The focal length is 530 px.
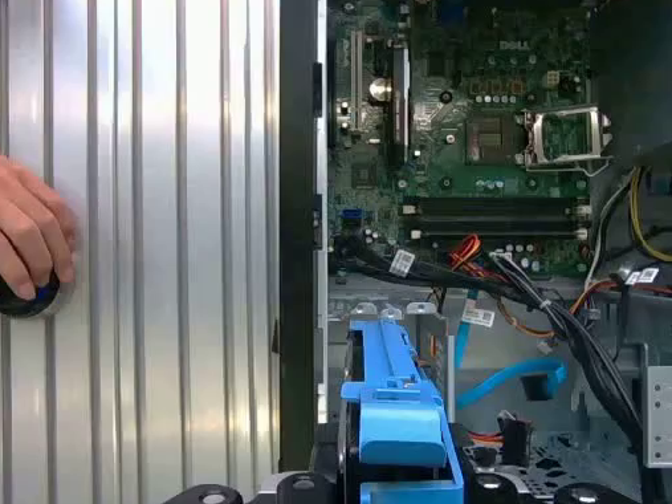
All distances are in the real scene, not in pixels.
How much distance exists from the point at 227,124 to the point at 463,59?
21.7 cm

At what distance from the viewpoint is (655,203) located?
1.502 ft

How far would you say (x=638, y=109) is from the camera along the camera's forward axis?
0.384 m

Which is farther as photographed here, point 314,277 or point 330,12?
point 330,12

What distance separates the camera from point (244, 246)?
1.556 feet

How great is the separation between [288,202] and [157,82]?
0.256m

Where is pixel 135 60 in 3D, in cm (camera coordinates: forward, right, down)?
(47.4, -18.0, -17.2)

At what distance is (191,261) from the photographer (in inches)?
18.68

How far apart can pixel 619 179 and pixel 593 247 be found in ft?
0.219

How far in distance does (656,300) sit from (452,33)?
10.79 inches

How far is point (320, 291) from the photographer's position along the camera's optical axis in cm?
30.4

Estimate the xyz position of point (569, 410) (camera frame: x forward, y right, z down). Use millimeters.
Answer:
(464, 209, 142)

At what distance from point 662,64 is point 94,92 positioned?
0.460m

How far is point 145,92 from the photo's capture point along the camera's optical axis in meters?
0.475

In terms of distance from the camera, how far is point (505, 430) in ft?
0.970

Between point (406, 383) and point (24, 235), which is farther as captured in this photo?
point (24, 235)

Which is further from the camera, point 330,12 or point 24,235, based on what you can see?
point 330,12

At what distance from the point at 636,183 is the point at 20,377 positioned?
0.564 meters

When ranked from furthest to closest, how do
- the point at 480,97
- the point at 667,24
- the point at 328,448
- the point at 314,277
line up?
the point at 480,97
the point at 667,24
the point at 314,277
the point at 328,448

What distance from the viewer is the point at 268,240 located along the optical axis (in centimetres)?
47.6

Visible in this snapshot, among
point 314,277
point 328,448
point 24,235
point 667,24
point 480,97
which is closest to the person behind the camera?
point 328,448

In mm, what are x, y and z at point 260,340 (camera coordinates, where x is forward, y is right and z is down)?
(474, -67, 79)

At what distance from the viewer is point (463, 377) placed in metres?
0.468
